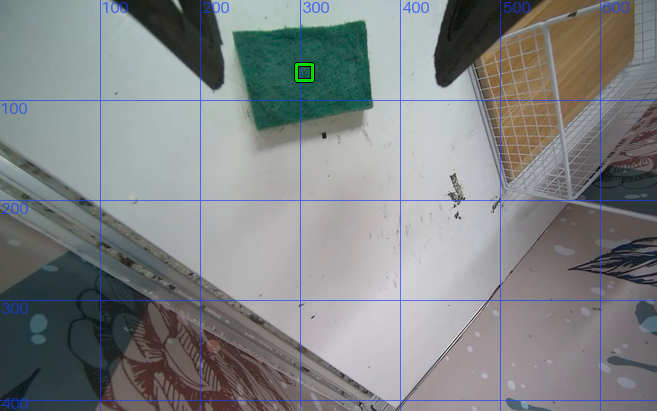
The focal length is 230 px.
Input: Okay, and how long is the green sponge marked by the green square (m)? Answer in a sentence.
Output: It's 0.112m long.
